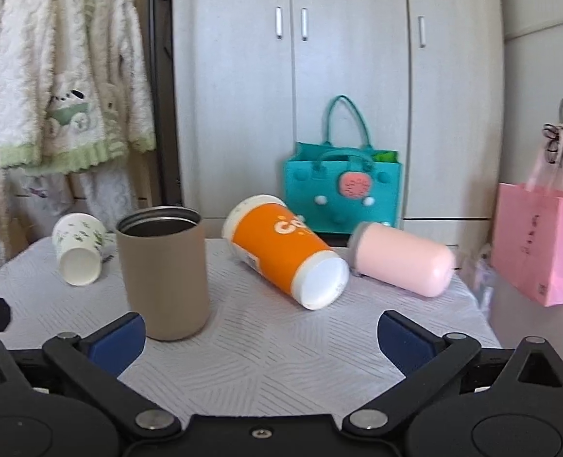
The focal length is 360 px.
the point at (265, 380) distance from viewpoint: 25.9 cm
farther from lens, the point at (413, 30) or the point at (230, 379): the point at (413, 30)
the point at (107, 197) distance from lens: 108.7 cm
